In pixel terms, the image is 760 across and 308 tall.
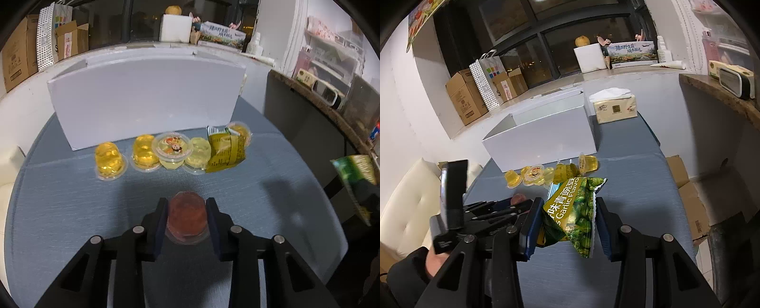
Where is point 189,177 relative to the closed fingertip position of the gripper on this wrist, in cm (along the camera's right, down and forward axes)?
(0.3, -1.8, 4.7)

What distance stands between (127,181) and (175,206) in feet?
0.258

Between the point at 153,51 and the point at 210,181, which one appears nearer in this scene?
the point at 210,181

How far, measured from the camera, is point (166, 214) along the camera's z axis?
0.105 metres

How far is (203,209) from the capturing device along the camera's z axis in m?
0.114

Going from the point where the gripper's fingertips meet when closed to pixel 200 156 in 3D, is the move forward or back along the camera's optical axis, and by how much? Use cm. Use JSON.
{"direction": "forward", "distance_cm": 4.6}

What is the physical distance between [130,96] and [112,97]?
0.023 meters

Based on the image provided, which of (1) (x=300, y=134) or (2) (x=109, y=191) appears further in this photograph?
(1) (x=300, y=134)

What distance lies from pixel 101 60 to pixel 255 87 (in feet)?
2.045

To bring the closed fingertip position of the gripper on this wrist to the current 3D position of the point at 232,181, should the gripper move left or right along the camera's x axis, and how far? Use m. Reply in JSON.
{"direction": "right", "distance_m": 0.059}

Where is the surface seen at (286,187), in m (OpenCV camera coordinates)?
(0.152, 0.035, 0.185)

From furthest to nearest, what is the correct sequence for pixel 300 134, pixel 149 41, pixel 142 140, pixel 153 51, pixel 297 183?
pixel 300 134 → pixel 149 41 → pixel 153 51 → pixel 297 183 → pixel 142 140

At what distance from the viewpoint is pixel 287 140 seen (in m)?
0.275

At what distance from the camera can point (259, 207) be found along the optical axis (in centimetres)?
15.8

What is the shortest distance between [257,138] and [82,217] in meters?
0.303

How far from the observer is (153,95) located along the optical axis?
0.172m

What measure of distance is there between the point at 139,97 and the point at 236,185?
0.552 feet

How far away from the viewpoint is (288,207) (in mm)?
161

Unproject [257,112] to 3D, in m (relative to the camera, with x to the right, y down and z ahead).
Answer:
(0.191, -0.143, 0.347)

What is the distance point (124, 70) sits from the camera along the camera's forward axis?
13.1 centimetres

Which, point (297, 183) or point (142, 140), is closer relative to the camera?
point (142, 140)

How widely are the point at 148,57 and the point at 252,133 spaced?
0.228 meters

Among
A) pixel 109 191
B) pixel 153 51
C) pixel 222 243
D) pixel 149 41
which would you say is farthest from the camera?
pixel 149 41

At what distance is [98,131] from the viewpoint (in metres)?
0.178

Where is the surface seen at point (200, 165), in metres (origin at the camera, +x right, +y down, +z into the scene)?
(0.016, 0.001, 0.181)

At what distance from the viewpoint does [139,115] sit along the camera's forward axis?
188 mm

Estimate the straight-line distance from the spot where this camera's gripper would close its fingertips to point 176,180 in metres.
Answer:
0.046
